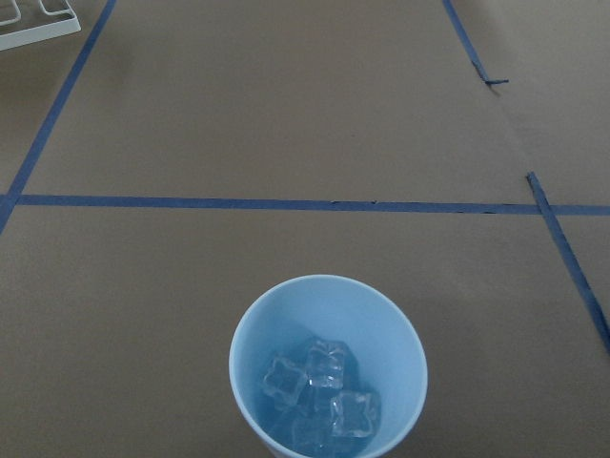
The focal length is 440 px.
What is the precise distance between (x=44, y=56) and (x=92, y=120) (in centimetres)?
11.8

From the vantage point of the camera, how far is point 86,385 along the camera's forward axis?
24.6 centimetres

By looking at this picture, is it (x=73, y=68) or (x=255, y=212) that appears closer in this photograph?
(x=255, y=212)

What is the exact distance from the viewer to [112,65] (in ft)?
1.407

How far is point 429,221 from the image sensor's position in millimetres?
330

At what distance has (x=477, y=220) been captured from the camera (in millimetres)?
334

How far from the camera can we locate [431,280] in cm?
29.9

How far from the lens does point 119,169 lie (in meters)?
0.346

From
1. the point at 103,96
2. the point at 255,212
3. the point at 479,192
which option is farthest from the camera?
the point at 103,96

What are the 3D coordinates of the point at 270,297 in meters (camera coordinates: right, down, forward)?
(-0.016, 0.030, 0.205)

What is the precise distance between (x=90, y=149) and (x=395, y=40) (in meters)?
0.331

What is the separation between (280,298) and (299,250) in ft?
0.327

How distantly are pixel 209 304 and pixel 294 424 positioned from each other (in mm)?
92

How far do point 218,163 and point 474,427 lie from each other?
0.256 meters

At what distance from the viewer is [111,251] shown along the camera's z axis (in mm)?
300

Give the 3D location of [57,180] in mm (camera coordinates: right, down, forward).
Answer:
(-188, -38, 335)

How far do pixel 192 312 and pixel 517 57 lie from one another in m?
0.430

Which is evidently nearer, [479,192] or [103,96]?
[479,192]

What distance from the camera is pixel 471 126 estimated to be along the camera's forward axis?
0.402m

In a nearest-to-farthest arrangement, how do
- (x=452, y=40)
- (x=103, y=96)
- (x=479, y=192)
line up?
1. (x=479, y=192)
2. (x=103, y=96)
3. (x=452, y=40)

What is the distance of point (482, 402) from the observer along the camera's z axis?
25.2 centimetres

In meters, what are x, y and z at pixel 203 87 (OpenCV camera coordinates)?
(-0.095, -0.135, 0.415)

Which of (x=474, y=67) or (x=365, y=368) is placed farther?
(x=474, y=67)
